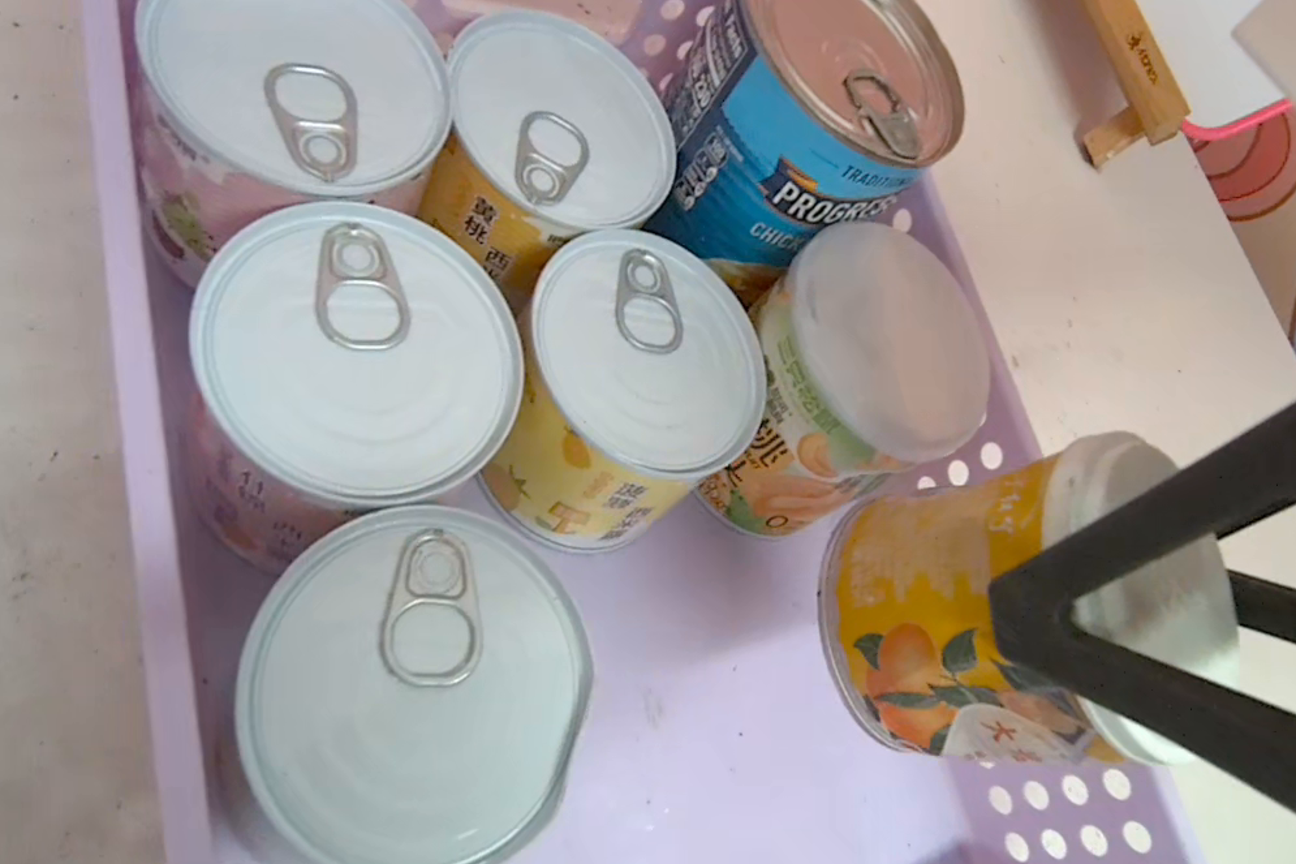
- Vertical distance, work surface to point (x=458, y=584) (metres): 0.059
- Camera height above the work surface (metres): 0.253
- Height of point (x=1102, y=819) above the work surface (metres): 0.055
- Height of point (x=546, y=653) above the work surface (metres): 0.060
